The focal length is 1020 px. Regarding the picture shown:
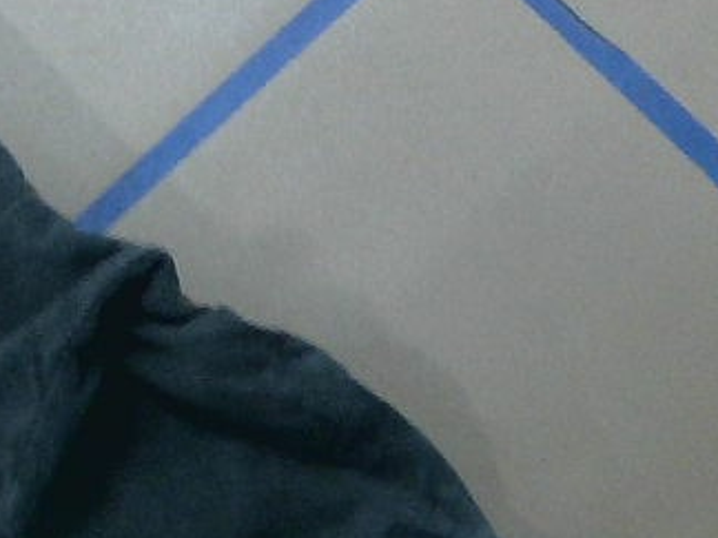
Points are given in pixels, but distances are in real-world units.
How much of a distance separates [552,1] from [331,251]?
10.2 centimetres

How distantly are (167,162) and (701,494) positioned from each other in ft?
0.60

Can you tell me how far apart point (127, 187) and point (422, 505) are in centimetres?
13.0

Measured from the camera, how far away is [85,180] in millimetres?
316

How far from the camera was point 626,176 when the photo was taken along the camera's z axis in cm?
30.6

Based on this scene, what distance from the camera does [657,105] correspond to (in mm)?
309

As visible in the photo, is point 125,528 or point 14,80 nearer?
point 125,528

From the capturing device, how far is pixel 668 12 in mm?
312

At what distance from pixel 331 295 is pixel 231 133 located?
2.35 inches

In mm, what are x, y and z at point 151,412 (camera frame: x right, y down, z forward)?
(-61, 42, 300)

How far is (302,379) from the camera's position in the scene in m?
0.29

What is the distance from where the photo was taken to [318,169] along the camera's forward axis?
312 mm

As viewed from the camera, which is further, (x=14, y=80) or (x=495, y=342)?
(x=14, y=80)

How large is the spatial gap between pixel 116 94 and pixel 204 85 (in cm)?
2.9

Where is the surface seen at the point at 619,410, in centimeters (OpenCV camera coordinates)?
(7.3, 4.0, 29.8)

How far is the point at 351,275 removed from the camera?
0.31m

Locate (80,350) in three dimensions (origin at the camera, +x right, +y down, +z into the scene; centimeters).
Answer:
(-8.0, 2.4, 29.0)

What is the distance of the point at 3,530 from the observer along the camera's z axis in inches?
11.58

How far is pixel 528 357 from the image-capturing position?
301mm

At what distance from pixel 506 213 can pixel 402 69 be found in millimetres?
55
